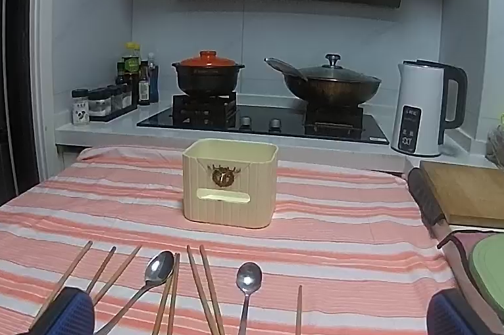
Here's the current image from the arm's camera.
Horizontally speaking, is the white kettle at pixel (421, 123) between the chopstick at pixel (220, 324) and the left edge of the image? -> no
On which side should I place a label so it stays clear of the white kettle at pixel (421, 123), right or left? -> left
